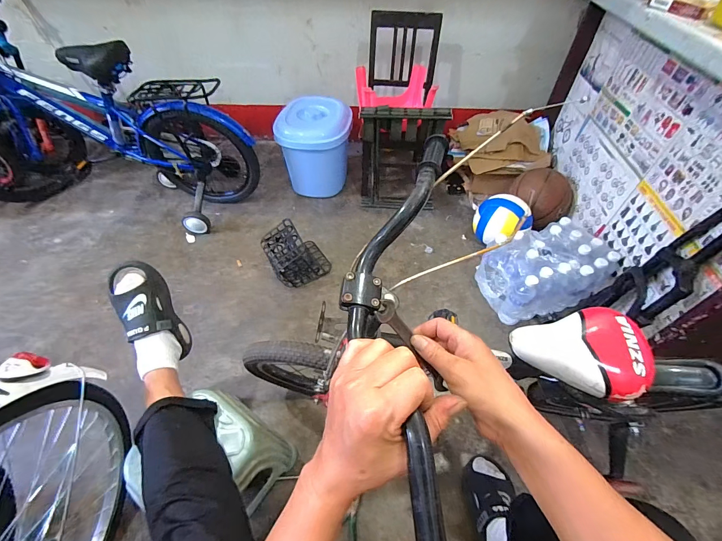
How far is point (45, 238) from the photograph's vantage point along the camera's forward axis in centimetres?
140.0

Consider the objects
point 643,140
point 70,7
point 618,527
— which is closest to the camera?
point 618,527

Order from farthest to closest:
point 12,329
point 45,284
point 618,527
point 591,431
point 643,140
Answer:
point 45,284 > point 12,329 > point 643,140 > point 591,431 > point 618,527

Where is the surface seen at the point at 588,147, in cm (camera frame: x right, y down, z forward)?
(85.1, -45.9, 123.4)

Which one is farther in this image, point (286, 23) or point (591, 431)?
point (286, 23)

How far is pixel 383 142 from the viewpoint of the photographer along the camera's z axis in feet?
4.17

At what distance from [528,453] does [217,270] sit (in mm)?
1211

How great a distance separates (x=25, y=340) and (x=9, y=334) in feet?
0.24

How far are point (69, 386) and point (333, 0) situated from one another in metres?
1.59

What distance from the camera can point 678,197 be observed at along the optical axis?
0.86 meters

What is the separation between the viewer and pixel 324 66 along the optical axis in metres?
1.53

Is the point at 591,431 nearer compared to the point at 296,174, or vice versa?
the point at 591,431

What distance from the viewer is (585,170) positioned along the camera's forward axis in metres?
1.24

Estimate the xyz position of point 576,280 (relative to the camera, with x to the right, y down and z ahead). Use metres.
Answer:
(0.669, 0.031, 1.021)

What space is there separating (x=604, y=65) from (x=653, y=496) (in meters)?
1.31

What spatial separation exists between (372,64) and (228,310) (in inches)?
44.48

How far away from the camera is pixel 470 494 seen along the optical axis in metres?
0.77

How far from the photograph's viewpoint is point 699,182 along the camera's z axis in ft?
2.62

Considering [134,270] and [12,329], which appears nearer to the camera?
[134,270]

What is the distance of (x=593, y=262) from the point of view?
103.4 centimetres

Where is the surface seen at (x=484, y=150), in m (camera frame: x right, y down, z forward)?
(0.535, -0.520, 1.430)

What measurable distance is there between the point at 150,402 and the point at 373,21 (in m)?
1.45

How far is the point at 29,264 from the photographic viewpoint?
4.256 feet
